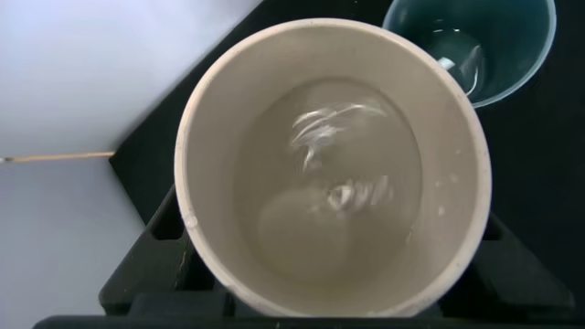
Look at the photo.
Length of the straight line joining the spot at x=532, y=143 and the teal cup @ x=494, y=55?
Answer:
7.4 cm.
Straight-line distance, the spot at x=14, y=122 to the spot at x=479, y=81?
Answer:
37.9 cm.
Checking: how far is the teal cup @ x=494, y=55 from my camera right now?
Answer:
20.0 cm.
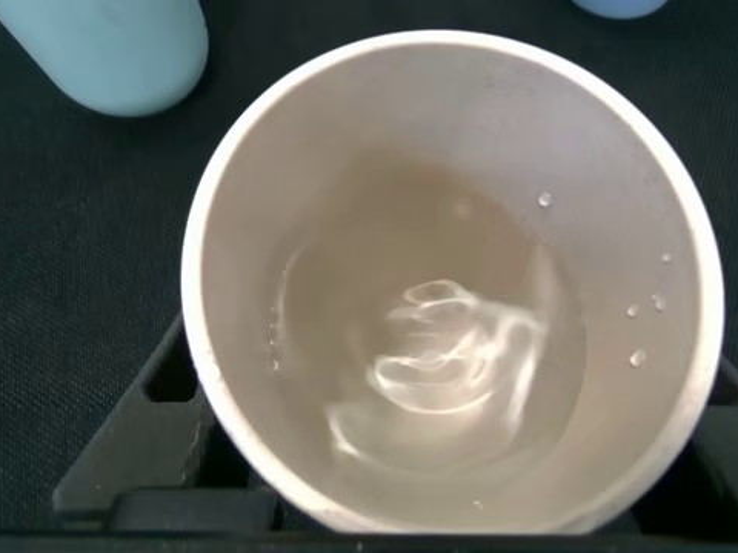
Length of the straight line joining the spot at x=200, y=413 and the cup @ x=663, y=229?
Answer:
7.9 cm.
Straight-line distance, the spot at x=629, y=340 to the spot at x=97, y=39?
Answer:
20.6 cm.
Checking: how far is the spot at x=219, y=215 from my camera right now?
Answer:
7.9 cm.
